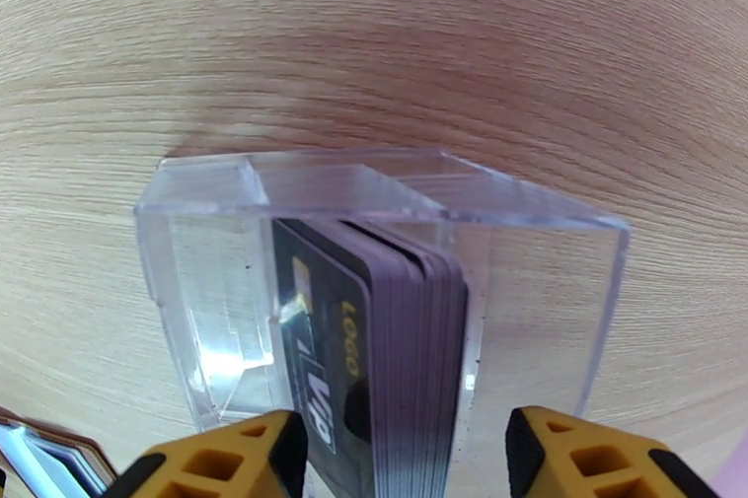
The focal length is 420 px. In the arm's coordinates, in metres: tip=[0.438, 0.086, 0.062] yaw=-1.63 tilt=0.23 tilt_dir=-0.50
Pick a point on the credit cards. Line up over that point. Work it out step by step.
Credit cards: at (388, 338)
Going straight down, the gripper lands at: (410, 430)
Gap right in the image ≈ -0.006 m
Gap up in the image ≈ 0.033 m
Image right, in the arm's axes = (cos(yaw), sin(yaw)) = (cos(-1.63), sin(-1.63)) = (-0.059, -0.998)
Image up, in the arm's axes = (-sin(yaw), cos(yaw)) = (0.998, -0.059)
Move = gap right * image right + gap up * image up = -0.006 * (-0.059, -0.998) + 0.033 * (0.998, -0.059) = (0.033, 0.004) m
Target = tip + move = (0.438, 0.086) + (0.033, 0.004) = (0.471, 0.090) m
Length of the move = sqrt(0.033^2 + 0.004^2) = 0.033 m
Already lined up (within 0.02 m)? 0.033 >= 0.02, so no
